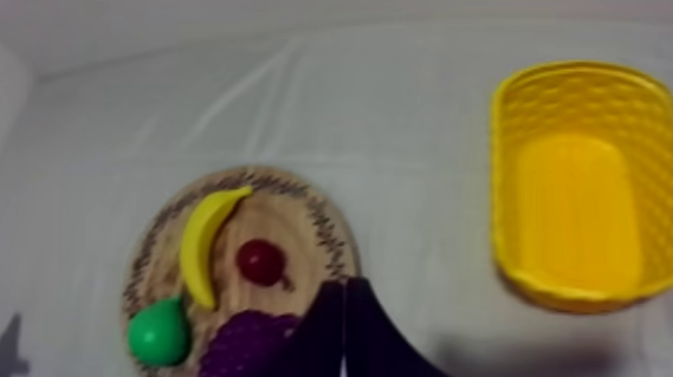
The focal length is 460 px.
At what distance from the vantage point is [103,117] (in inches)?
28.92

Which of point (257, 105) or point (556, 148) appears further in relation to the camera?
point (257, 105)

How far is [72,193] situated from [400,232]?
1.791 ft

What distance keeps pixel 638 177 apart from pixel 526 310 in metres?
0.18

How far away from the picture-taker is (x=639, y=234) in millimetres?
373

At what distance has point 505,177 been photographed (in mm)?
429

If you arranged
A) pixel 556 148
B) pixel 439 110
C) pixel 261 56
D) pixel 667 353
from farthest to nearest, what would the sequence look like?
pixel 261 56, pixel 439 110, pixel 556 148, pixel 667 353

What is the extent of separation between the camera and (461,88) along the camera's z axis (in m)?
0.52

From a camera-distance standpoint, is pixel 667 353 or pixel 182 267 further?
pixel 182 267

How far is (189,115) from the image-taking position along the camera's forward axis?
652mm

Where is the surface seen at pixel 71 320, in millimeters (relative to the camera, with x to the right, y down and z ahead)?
(-381, 188, 559)

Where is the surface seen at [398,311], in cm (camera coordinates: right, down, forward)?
(5.8, 11.8, 42.7)

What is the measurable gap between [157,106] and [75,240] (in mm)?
249

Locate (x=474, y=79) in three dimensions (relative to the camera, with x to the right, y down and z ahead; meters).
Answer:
(0.165, -0.131, 0.525)

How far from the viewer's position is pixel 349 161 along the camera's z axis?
52.5 cm

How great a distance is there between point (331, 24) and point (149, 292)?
0.45 meters

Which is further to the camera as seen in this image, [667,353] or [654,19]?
[654,19]

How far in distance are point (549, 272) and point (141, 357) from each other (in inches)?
16.68

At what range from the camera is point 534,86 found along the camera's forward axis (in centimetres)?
39.5

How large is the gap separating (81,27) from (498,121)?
0.78 m

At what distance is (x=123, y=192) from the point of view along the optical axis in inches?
24.75

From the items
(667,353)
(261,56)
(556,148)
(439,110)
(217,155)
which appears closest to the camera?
(667,353)

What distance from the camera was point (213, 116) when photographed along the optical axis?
634 mm
